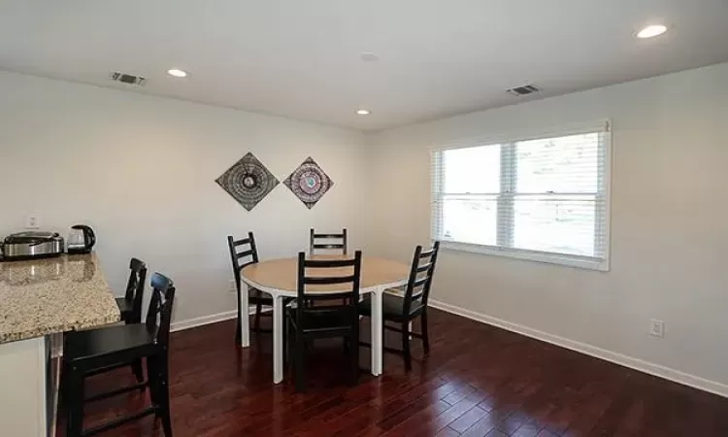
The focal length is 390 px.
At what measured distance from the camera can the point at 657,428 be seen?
2.34 meters

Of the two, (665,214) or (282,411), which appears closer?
(282,411)

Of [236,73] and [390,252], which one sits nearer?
[236,73]

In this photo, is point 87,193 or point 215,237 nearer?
point 87,193

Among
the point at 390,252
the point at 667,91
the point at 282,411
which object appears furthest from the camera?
the point at 390,252

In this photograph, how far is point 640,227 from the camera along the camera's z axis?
312cm

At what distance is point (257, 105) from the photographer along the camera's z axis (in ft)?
13.2

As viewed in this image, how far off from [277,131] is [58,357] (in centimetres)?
291

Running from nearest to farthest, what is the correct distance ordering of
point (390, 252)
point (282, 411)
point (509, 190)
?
1. point (282, 411)
2. point (509, 190)
3. point (390, 252)

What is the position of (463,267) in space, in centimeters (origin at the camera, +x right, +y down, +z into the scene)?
(113, 56, 445)

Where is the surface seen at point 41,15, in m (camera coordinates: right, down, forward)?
(-1.72, -1.08, 2.09)

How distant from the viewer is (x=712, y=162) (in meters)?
2.76

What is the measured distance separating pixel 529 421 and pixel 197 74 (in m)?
3.37

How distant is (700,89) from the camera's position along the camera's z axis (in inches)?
110

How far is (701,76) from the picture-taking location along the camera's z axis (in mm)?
2785

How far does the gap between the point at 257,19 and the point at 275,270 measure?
1997 mm

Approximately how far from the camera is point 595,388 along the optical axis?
2807 mm

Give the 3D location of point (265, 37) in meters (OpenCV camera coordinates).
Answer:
(-0.58, -1.07, 2.32)

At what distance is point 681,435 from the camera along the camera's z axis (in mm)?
2273

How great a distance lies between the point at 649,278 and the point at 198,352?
3753 mm

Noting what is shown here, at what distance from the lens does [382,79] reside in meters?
3.10

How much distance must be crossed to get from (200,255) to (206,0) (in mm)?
2746

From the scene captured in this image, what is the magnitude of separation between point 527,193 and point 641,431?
84.6 inches
